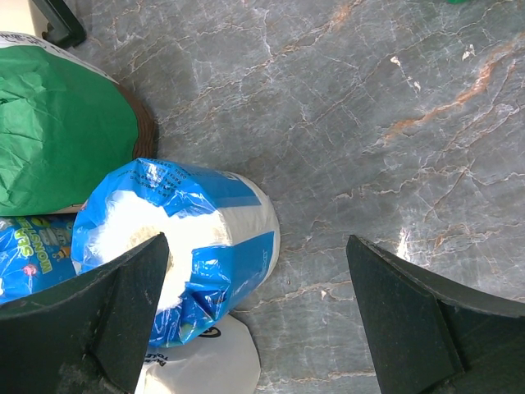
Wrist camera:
From the camera's view, can you rule out the green roll at (57, 139) being to the left of the blue roll at (189, 238)?
no

The arm must reach the white roll at (205, 361), starting from the green roll at (57, 139); which direction across the image is that, left or right?
right

